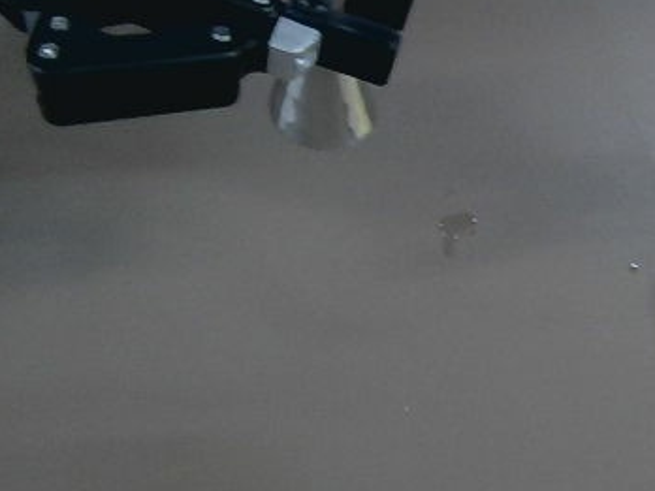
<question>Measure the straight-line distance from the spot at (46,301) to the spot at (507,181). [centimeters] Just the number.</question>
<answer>28.4</answer>
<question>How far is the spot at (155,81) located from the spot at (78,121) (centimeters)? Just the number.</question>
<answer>2.9</answer>
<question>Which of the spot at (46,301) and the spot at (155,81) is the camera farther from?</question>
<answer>spot at (46,301)</answer>
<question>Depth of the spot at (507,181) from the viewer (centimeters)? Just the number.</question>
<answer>55.0</answer>
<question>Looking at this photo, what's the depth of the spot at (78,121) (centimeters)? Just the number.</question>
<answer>29.6</answer>
